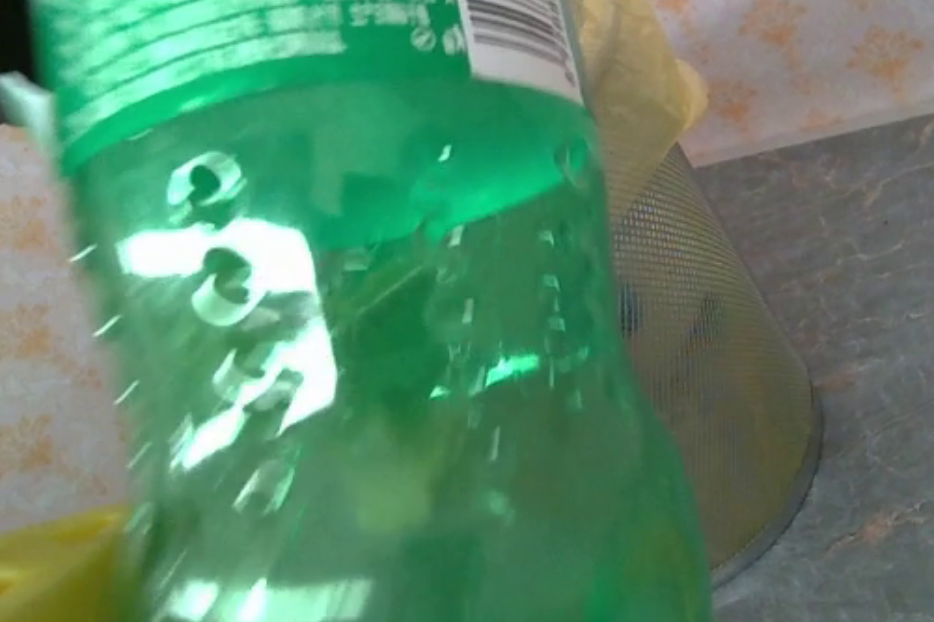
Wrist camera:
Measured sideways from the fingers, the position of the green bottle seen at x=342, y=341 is 0.8 inches to the left.
